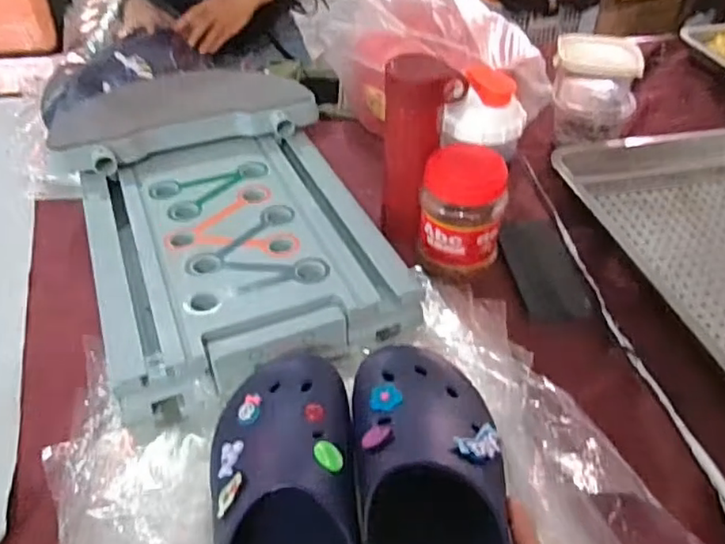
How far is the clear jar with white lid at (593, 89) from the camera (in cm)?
90.7
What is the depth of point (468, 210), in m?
0.648
